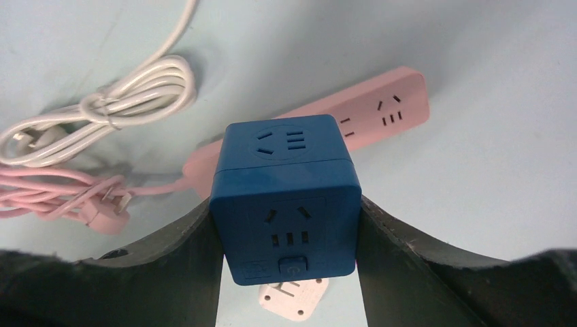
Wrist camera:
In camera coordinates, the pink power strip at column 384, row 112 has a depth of 8.9 in.
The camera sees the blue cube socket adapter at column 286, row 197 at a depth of 4.4 in.
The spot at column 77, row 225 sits 11.6 in from the camera.
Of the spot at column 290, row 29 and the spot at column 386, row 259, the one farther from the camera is the spot at column 290, row 29.
